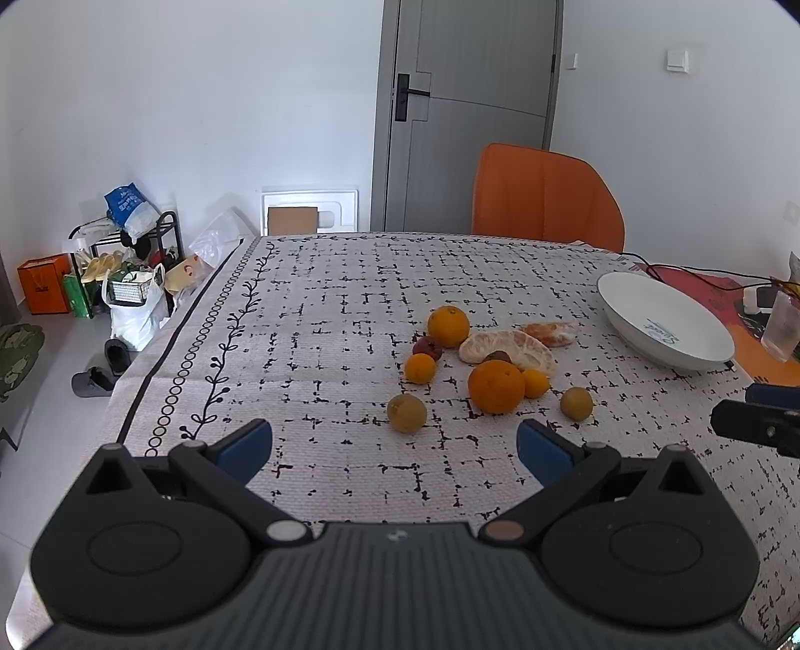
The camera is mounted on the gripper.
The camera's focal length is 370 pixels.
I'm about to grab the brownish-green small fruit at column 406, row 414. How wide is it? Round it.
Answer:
3 cm
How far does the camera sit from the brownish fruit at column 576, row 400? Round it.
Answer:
26 cm
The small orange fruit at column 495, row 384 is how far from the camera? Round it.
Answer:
25 cm
